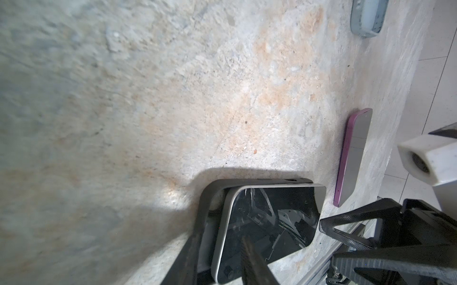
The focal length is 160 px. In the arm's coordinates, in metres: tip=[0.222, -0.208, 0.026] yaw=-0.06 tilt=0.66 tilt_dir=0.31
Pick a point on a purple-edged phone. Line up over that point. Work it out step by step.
Purple-edged phone: at (357, 128)
Where the gripper would land: (211, 235)
Error right in the image ≈ 0.247 m
Error up in the image ≈ 0.049 m
Image right, in the arm's axes = (cos(yaw), sin(yaw)) = (cos(-0.06), sin(-0.06)) = (0.998, -0.060)
Image up, in the arm's axes = (-sin(yaw), cos(yaw)) = (0.060, 0.998)
Move = error right * image right + error up * image up = 0.247 * (0.998, -0.060) + 0.049 * (0.060, 0.998) = (0.249, 0.034) m
New position = tip + move = (0.222, -0.208) + (0.249, 0.034) = (0.471, -0.174) m
Length of the move = sqrt(0.249^2 + 0.034^2) = 0.251 m
Lined up before the move (within 0.02 m)? 0.251 >= 0.02, so no
